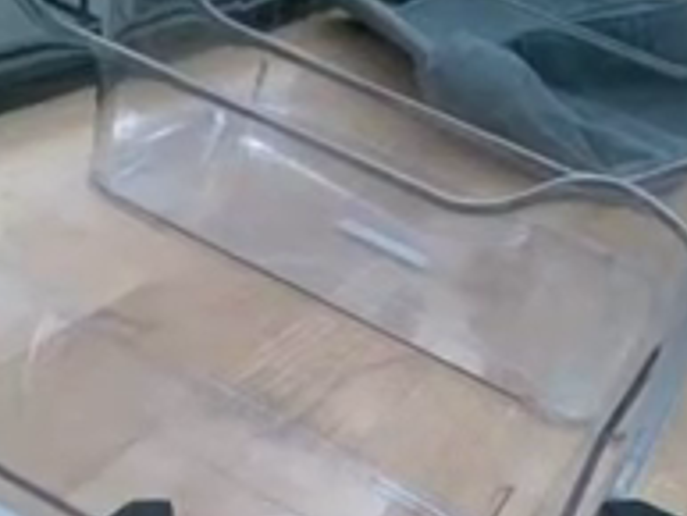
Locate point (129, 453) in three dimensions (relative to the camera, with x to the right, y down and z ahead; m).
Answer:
(-0.060, 0.054, 0.313)

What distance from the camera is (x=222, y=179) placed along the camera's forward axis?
474mm

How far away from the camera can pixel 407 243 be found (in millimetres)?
475

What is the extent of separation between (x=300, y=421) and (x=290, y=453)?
17mm

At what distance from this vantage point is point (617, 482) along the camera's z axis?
35.5cm

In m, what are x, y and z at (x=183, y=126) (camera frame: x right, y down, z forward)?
(-0.068, -0.055, 0.487)

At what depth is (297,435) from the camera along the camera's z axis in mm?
342

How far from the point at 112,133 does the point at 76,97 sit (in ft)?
0.206

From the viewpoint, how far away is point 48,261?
1.262 ft

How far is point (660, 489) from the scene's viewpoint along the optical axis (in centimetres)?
37.3

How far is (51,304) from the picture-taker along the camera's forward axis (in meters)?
0.364

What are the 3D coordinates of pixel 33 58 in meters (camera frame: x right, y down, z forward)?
(-0.132, -0.084, 0.486)

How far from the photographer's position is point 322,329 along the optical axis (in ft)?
1.309

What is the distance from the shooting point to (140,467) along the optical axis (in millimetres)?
310
